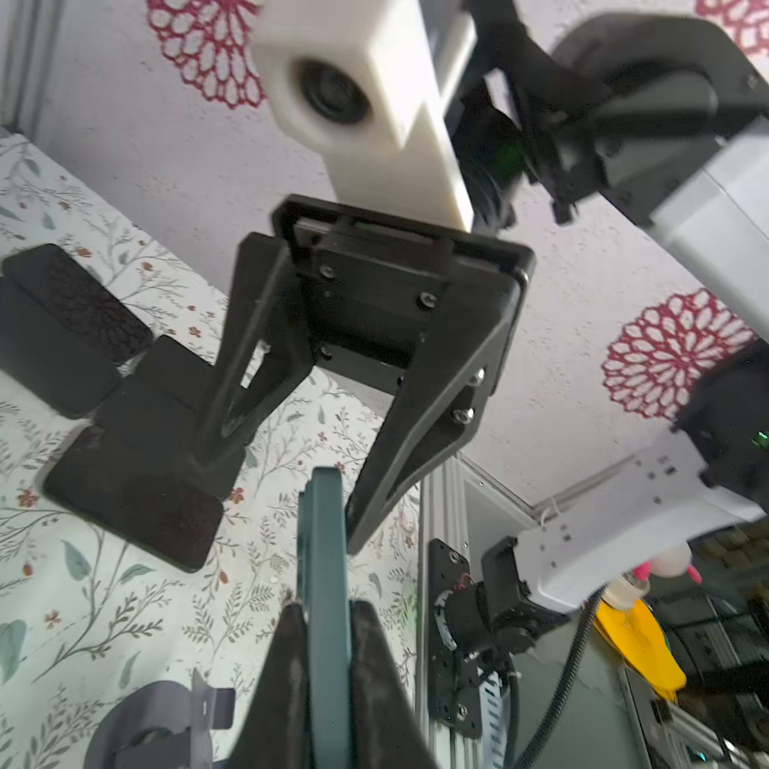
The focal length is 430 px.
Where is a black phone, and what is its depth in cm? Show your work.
Location: (109, 482)
Endpoints: (62, 455), (213, 539)
Size in pixels = √((213 - 62)² + (539 - 455)²) = 173 px
True size ≈ 14.7 cm
Depth = focal length × true size / size in pixels = 430 × 14.7 / 173 = 36.5 cm
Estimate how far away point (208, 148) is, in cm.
58.0
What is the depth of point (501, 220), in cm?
20.7
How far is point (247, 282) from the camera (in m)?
0.157
